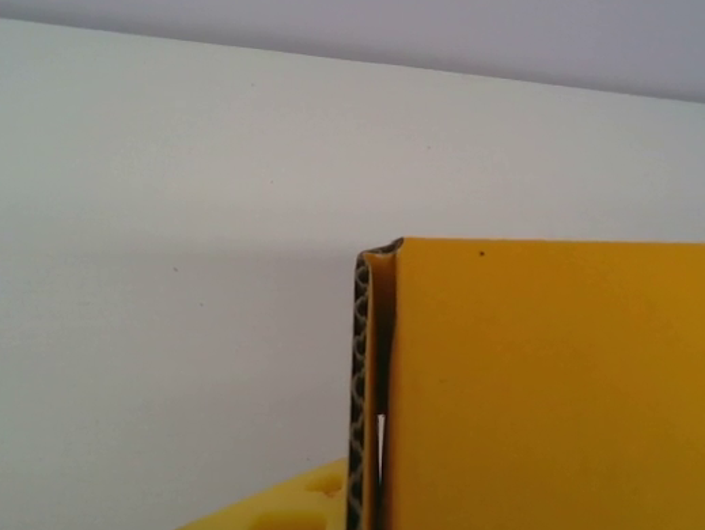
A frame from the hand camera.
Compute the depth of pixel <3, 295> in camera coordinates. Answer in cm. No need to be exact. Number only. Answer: 24
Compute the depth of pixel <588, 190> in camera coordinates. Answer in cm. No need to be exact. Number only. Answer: 37
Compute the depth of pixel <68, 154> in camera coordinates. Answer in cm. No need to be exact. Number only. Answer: 30
